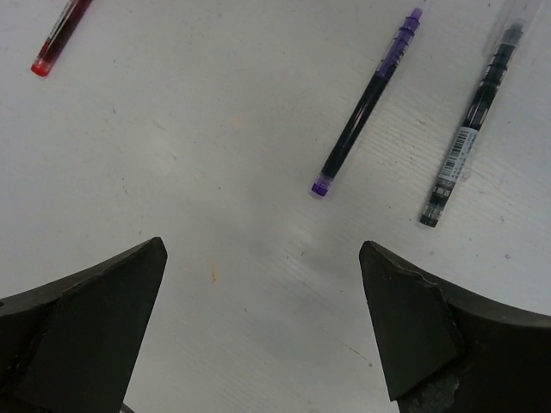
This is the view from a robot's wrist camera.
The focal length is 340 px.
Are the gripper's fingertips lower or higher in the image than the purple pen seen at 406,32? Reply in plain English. In the image, the gripper's fingertips appear lower than the purple pen seen at 406,32.
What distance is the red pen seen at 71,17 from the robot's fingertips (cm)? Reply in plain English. The red pen seen at 71,17 is located 22.2 cm from the end effector's fingertips.
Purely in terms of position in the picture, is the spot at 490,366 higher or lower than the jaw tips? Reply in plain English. The spot at 490,366 is lower in the picture.
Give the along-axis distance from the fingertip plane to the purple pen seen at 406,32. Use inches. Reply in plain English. Depth-wise, along the approach, the purple pen seen at 406,32 lies in front of the fingers by 4.4 in.
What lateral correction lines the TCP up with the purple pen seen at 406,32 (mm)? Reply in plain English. Seen from the wrist camera, the purple pen seen at 406,32 is offset from the fingertips by 78 mm to the right.
